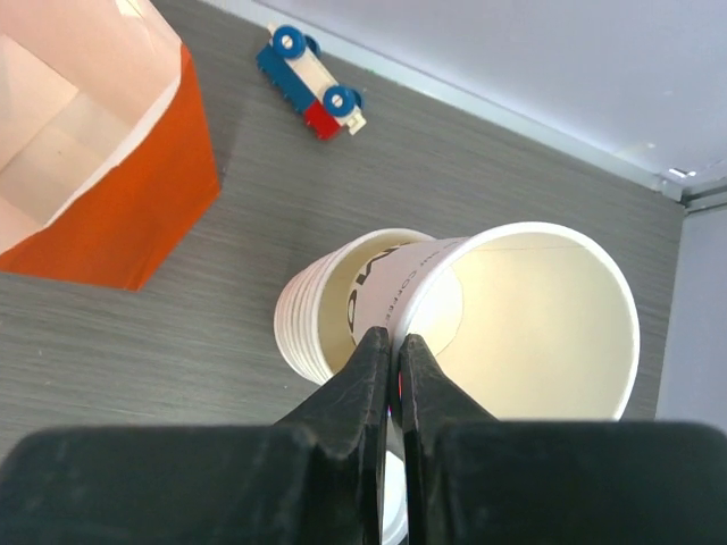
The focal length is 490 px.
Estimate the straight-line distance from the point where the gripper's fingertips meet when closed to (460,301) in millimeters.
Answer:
57

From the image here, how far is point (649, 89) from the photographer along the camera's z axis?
456mm

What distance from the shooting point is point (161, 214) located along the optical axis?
0.330 metres

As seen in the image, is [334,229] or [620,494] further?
[334,229]

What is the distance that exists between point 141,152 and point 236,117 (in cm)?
25.9

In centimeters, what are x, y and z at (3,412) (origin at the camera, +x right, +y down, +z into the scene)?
(-27.6, 10.8, 39.8)

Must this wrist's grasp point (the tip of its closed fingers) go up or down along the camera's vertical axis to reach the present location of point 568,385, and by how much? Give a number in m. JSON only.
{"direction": "down", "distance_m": 0.019}

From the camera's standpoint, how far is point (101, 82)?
37.5 cm

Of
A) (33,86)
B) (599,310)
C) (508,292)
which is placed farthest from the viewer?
(33,86)

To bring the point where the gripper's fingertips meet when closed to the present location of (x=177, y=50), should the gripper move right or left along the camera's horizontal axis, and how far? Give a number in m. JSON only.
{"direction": "left", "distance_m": 0.080}

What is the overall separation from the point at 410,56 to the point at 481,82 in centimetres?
8.1

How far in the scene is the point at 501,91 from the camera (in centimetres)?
53.0

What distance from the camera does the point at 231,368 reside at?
1.456 feet

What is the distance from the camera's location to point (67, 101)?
1.396ft

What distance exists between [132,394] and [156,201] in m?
0.200

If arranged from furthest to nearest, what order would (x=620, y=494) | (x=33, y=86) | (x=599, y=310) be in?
1. (x=33, y=86)
2. (x=599, y=310)
3. (x=620, y=494)

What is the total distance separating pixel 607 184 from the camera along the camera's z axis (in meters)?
0.573

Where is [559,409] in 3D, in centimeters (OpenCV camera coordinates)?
(6.8, 4.8, 16.4)

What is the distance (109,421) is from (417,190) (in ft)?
1.138

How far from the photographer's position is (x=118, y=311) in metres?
0.425

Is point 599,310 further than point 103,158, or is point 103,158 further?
point 103,158

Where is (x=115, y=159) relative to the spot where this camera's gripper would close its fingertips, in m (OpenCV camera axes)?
(-0.100, -0.061, 0.039)

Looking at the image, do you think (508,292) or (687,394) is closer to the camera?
(508,292)

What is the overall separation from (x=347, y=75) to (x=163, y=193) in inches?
10.53

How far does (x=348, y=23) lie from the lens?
49.2cm

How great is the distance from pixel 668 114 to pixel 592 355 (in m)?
0.444

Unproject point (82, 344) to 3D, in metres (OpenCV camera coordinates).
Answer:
(-0.227, 0.059, 0.416)
